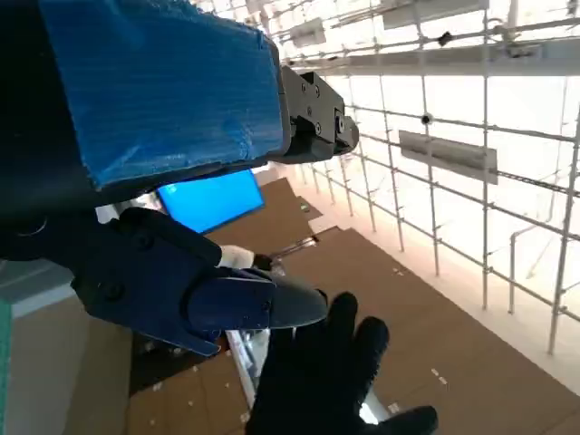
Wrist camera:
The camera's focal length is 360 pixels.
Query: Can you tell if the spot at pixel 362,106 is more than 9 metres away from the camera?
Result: No.
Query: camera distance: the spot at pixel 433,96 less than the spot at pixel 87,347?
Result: No.
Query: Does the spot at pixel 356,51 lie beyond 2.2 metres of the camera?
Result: Yes.
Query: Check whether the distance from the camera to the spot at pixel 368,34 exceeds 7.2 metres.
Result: No.
